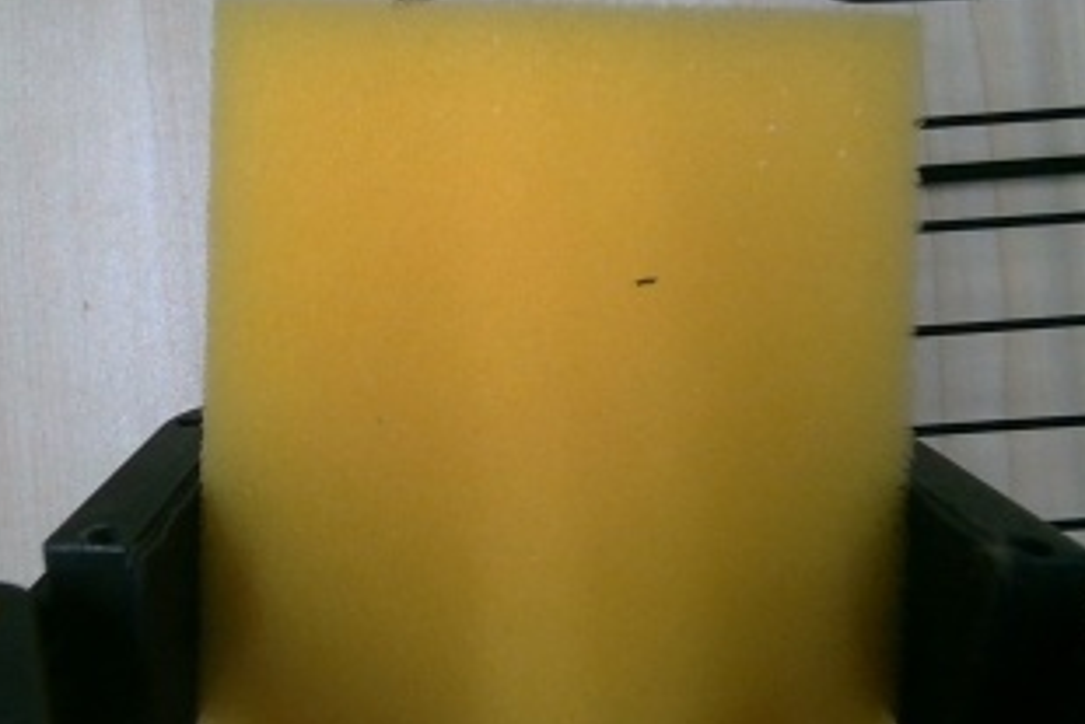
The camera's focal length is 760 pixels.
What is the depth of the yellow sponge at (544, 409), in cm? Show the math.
Physical size ~ 6.7 cm
Edge pixels: (208, 400), (901, 419)
Apparent size = sqrt((901 - 208)**2 + (419 - 400)**2) = 693 px
Depth = focal length * physical size / apparent size = 760 * 6.7 / 693 = 7.3 cm
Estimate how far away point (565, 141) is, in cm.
7.1
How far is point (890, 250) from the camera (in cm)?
7.3
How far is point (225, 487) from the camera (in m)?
0.073
